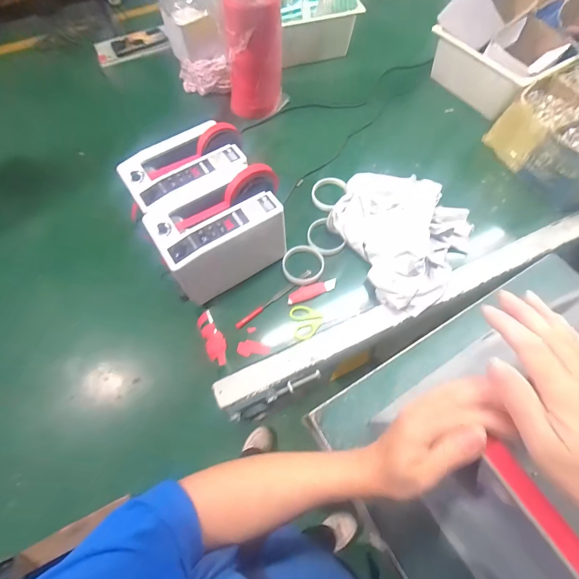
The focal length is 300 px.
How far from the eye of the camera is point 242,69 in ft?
2.31

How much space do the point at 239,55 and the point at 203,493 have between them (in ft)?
2.66

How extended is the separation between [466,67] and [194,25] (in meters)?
0.73

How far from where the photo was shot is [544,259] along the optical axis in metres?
0.62

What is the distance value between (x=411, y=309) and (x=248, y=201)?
1.166ft

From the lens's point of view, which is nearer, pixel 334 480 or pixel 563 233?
pixel 334 480

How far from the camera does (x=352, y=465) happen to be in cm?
26.8

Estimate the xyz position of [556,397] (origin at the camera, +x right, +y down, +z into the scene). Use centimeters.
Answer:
(16.5, 6.7, 18.9)

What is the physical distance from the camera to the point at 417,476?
0.748ft

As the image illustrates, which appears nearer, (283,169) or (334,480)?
(334,480)

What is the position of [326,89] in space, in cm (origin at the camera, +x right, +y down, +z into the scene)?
(10.3, -55.1, 84.1)

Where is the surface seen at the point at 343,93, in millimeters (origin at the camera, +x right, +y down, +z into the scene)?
(151, -546, 847)

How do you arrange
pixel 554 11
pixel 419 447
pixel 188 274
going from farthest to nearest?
pixel 554 11 → pixel 188 274 → pixel 419 447

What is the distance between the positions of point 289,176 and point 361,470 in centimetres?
77.6

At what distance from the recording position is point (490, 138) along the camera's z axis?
0.72 m

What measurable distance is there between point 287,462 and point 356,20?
108.0cm

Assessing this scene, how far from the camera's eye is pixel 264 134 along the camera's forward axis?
78.9 cm

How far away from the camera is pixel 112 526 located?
241 millimetres

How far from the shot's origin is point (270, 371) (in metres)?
0.54

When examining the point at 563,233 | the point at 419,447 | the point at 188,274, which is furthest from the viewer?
the point at 563,233

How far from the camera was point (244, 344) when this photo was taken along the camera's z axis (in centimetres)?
56.2

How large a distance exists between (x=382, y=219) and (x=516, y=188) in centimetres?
36.5
